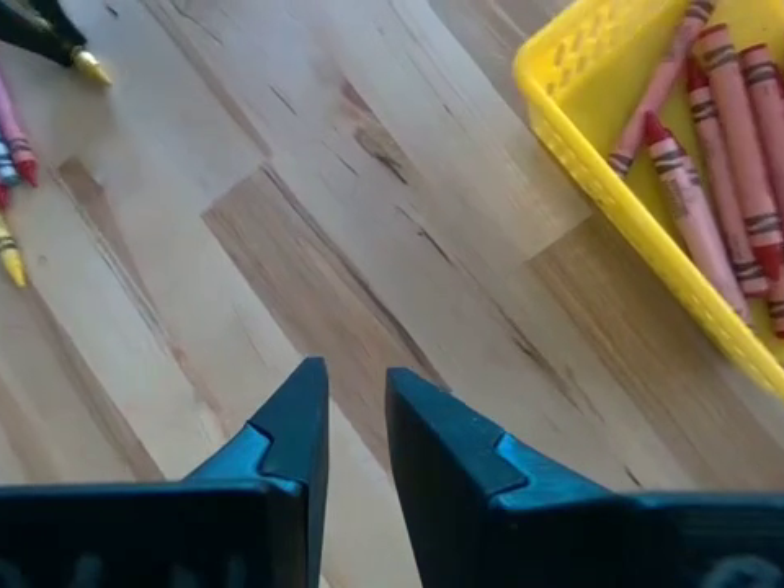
Input: Rotate the picture so its left edge becomes the top. Is the yellow crayon at (x=5, y=245) now above or below the pink-red crayon at (x=655, y=97)?
1) above 2) below
Output: 1)
Input: Would a gripper starting at the left edge of the image have less or more risk of hitting the yellow crayon at (x=5, y=245) than one at the right edge?
1) less 2) more
Output: 2)
Input: For the longest reach from an image edge to the pink-red crayon at (x=655, y=97), should the arm enter from the left or right edge?
1) left 2) right
Output: 1)
